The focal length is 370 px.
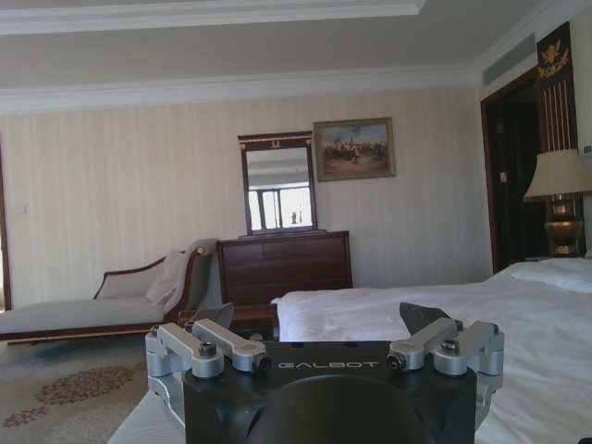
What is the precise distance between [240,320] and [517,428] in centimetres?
127.6

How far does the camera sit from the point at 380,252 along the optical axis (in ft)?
12.23

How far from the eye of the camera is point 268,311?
1.69m

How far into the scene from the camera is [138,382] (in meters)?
2.35

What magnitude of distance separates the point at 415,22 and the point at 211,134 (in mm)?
2082

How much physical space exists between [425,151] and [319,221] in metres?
1.32

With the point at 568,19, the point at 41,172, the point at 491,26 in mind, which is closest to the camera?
the point at 568,19

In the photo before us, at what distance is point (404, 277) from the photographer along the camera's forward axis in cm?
373.7

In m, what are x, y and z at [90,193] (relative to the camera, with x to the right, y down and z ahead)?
(-2.047, -0.316, 3.580)

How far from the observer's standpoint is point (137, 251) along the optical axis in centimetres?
359.4

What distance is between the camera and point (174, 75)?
3.47 meters

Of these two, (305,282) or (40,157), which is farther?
(40,157)

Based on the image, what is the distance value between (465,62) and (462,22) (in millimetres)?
842

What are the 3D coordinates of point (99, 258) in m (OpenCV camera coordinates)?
(-1.952, 0.321, 3.573)

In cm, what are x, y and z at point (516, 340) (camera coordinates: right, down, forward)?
(53.3, 28.1, 88.5)

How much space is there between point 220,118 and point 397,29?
181.0cm

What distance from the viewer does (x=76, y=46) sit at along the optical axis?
9.238ft

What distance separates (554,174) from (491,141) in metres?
1.41

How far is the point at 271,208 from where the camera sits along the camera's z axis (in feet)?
11.93

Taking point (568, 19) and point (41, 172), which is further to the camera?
point (41, 172)

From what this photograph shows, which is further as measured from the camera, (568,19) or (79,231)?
(79,231)

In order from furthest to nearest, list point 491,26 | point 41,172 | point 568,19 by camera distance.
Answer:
point 41,172 → point 491,26 → point 568,19

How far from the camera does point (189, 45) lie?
2.96 m
